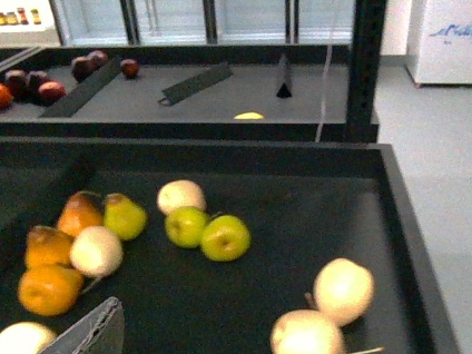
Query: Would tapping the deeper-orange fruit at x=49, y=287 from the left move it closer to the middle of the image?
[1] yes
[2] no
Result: 1
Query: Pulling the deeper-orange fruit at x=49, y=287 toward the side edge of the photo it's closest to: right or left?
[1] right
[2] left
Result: 2
